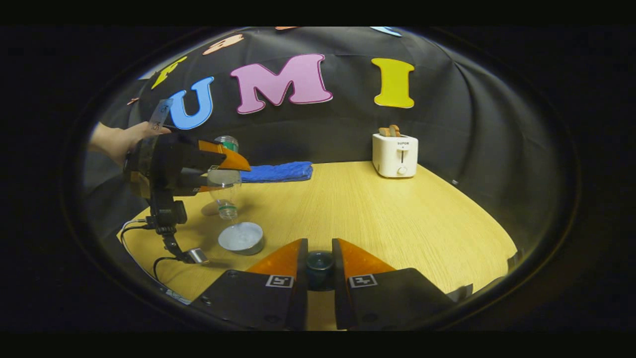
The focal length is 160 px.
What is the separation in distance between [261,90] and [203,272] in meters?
0.702

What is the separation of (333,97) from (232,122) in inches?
18.24

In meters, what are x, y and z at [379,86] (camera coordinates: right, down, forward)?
(0.245, -0.443, 0.494)

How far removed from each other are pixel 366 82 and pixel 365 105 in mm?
114

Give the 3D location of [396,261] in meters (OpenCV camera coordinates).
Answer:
(0.126, 0.144, 0.206)

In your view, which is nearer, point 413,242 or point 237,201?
point 413,242

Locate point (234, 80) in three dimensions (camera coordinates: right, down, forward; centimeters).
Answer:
(-36.5, -50.3, 47.2)

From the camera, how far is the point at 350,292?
6.0cm

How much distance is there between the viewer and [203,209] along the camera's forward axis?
1.414 ft

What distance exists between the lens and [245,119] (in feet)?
1.958

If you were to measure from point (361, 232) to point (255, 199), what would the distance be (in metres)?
0.346

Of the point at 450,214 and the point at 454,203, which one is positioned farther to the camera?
the point at 454,203

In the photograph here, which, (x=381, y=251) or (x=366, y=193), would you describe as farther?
(x=366, y=193)

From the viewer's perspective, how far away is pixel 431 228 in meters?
0.259

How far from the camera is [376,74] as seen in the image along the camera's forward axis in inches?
18.10

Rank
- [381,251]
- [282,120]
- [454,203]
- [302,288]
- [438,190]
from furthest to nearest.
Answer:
[282,120]
[438,190]
[454,203]
[381,251]
[302,288]

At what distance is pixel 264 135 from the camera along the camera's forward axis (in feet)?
2.143

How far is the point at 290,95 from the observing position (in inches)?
21.23

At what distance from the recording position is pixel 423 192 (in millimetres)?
412

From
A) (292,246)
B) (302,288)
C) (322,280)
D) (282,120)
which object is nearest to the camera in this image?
(302,288)

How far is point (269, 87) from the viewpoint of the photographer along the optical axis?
51.2 cm

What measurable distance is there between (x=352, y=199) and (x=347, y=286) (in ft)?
1.216

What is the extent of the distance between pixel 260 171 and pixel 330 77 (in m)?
0.554
